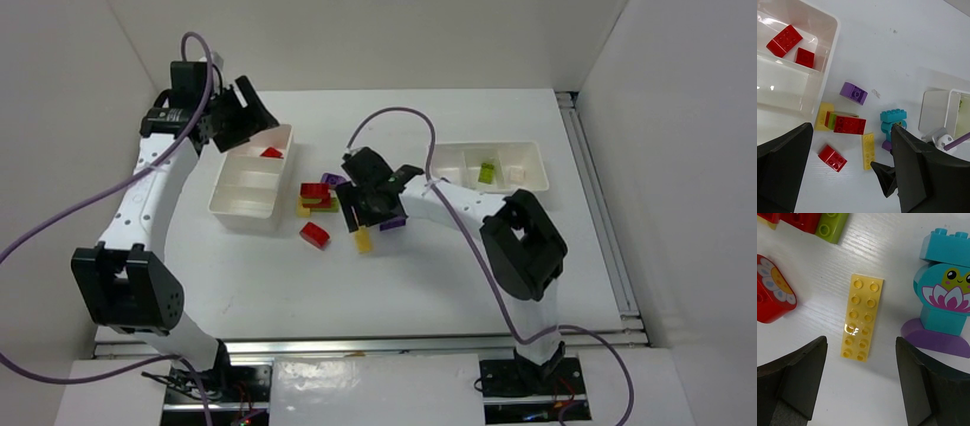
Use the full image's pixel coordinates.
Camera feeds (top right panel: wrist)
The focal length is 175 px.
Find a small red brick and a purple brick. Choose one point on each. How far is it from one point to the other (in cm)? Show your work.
Small red brick: pixel (832, 158), depth ≈ 36.7 cm
Purple brick: pixel (853, 92), depth ≈ 39.3 cm
Offset across the image ≈ 14.6 cm
Depth offset = 39.3 - 36.7 = 2.6 cm
Distance = sqrt(offset across the image^2 + depth offset^2) = sqrt(14.6^2 + 2.6^2) = 14.8 cm
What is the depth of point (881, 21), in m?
0.425
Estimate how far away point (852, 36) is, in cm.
39.5
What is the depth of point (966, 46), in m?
0.598
